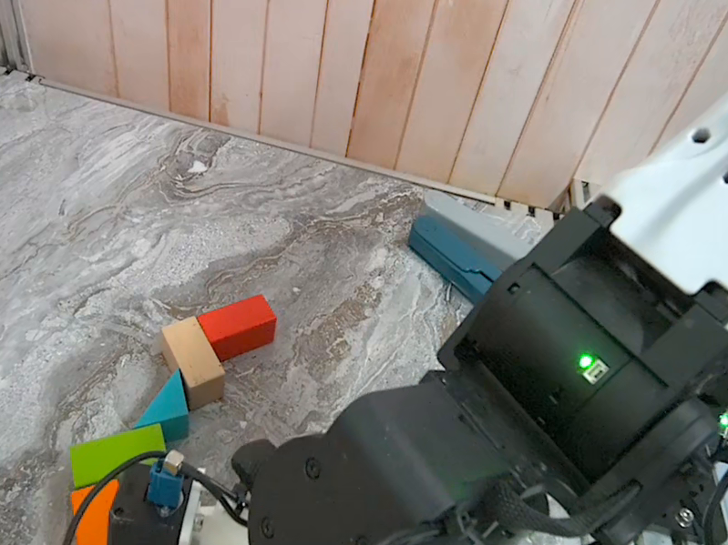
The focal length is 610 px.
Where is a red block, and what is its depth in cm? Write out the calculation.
Position in the image: (238, 326)
Edges: (208, 339), (274, 314)
Span in the image = √((274 - 208)² + (339 - 314)²) = 71 px
Physical span ≈ 5.7 cm
Depth = focal length · physical span / span in the image = 610 · 5.7 / 71 = 49.0 cm
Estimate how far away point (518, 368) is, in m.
0.22
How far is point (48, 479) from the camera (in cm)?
41.9
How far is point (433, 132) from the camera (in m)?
0.75
